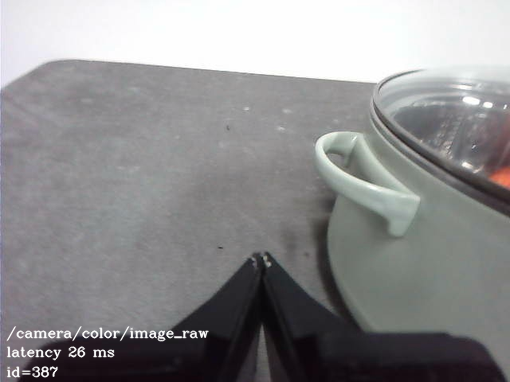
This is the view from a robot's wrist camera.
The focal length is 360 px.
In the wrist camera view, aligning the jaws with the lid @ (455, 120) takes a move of 162 mm to the right and 22 mm up.
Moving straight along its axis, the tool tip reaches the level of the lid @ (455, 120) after 190 mm.
